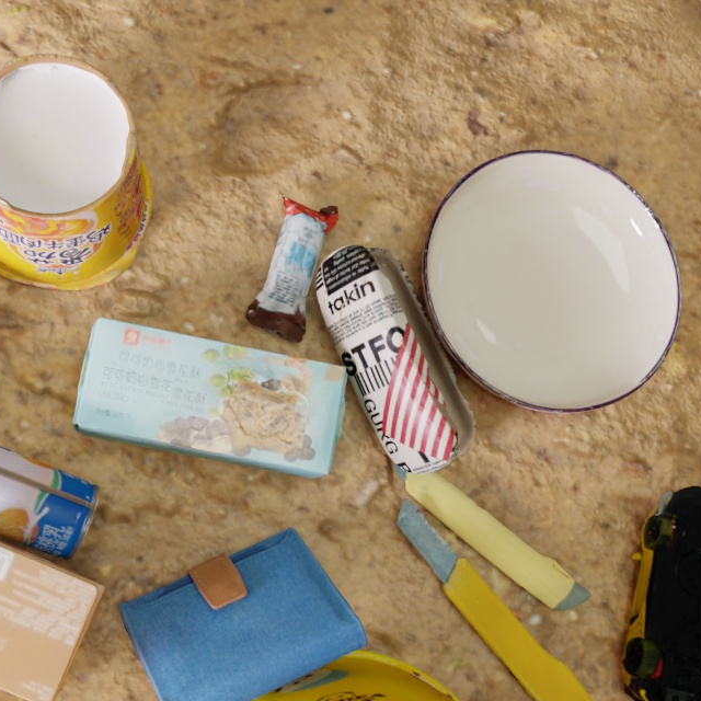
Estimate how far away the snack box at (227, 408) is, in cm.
67.7
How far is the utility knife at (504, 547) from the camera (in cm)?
69.9
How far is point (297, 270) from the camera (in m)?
0.699
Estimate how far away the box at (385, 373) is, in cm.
69.4
